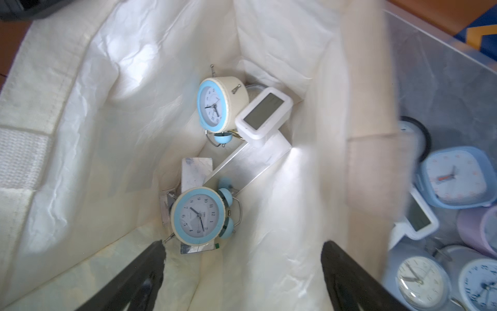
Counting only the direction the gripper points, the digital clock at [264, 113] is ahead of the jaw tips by 20 centimetres.
